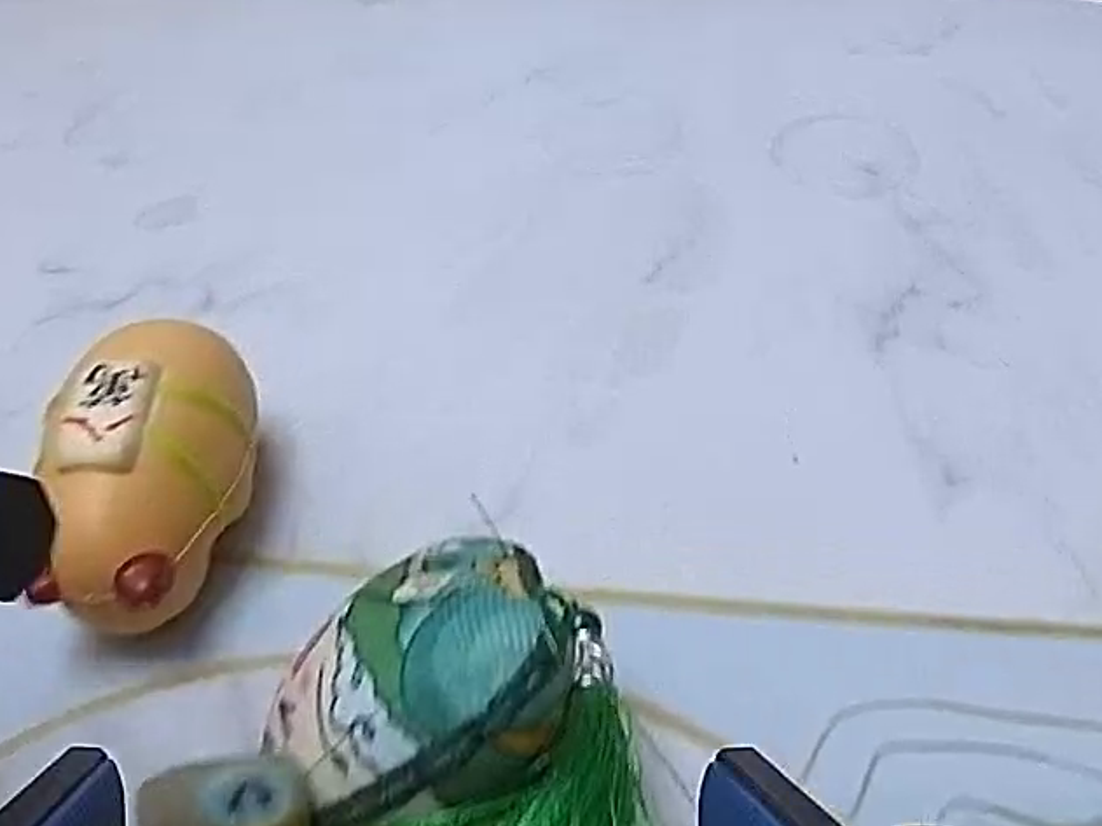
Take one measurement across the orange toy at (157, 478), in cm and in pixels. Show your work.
Real size ≈ 4.7 cm
Endpoints: (37, 470), (253, 485)
Size in pixels = √((253 - 37)² + (485 - 470)²) = 217 px
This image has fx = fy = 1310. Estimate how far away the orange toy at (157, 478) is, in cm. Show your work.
Depth = focal length × real size / size in pixels = 1310 × 4.7 / 217 = 28.4 cm
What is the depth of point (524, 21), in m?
0.451
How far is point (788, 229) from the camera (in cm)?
34.9
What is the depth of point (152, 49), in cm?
48.3
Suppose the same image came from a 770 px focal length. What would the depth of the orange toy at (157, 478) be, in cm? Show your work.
Depth = focal length × real size / size in pixels = 770 × 4.7 / 217 = 16.7 cm
